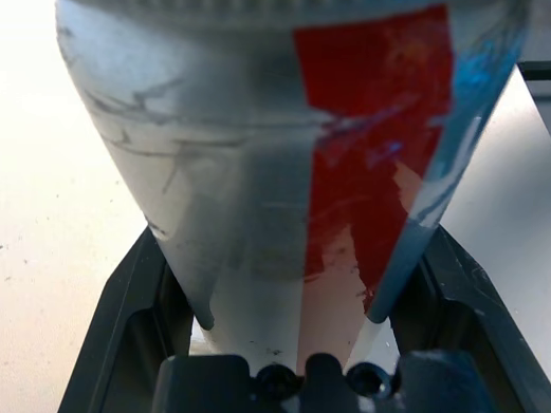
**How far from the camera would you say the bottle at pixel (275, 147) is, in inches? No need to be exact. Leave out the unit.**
2

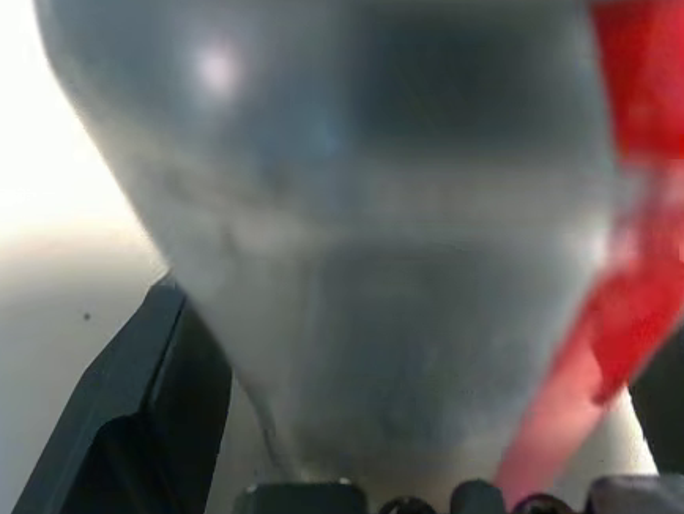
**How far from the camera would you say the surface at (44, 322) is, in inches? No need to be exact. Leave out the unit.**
5

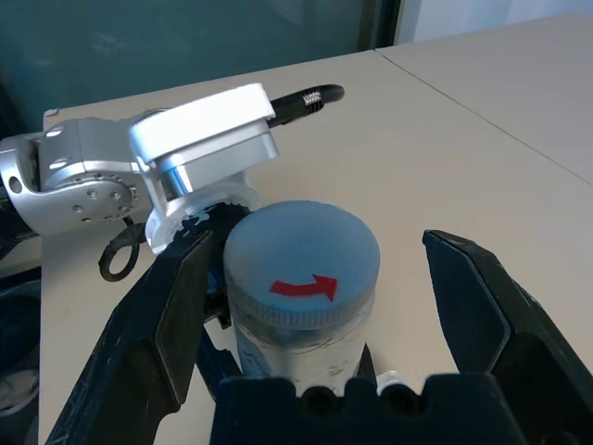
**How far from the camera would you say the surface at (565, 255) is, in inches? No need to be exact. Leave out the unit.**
15

